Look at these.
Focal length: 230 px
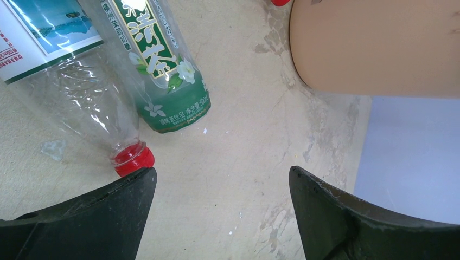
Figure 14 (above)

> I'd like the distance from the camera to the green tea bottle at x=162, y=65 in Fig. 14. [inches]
7.0
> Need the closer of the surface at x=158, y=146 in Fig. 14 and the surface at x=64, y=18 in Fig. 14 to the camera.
surface at x=64, y=18 in Fig. 14
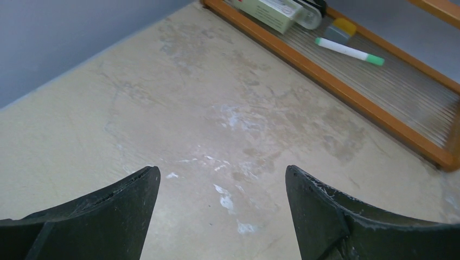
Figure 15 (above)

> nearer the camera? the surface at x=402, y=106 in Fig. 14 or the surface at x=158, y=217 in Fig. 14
surface at x=158, y=217 in Fig. 14
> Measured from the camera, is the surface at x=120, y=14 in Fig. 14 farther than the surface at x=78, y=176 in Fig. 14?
Nope
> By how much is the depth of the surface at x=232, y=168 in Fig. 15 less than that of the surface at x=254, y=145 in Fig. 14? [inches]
2.5
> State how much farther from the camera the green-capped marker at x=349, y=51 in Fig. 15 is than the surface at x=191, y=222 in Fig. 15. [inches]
5.7
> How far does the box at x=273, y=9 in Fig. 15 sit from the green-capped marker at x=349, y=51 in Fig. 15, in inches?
6.0
